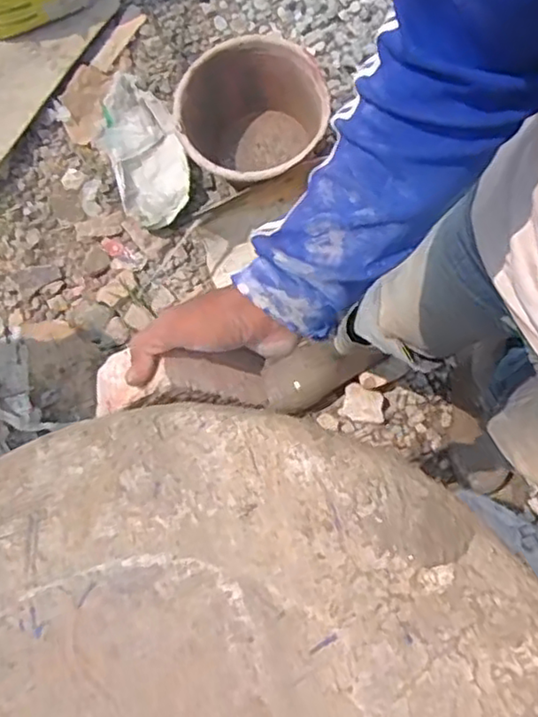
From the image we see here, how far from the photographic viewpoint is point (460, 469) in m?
1.239

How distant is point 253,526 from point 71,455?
13.1 cm

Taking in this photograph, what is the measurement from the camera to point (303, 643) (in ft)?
1.232

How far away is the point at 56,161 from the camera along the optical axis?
1.397 m

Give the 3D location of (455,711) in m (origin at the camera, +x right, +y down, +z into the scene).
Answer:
(0.088, 0.166, 0.357)

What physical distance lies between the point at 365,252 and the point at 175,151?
3.598 ft

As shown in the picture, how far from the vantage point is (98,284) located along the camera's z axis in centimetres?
135.2

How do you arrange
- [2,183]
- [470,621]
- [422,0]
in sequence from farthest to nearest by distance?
1. [2,183]
2. [470,621]
3. [422,0]

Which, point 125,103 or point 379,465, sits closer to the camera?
point 379,465

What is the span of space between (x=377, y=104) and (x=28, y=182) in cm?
120.4

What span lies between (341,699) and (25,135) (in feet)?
4.353

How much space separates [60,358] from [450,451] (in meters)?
0.784

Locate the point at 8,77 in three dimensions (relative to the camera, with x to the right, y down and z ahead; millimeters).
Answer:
(-598, -644, 1361)

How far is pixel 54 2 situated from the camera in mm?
1333

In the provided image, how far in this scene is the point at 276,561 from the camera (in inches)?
15.48

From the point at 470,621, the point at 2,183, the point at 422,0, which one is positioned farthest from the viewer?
the point at 2,183

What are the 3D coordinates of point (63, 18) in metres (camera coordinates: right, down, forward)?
(-0.482, -0.797, 1.378)

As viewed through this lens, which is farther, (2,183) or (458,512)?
(2,183)

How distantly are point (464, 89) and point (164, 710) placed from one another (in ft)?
1.208

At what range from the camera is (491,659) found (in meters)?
0.368

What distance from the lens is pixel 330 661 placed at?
1.215ft

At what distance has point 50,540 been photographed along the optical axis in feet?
1.360
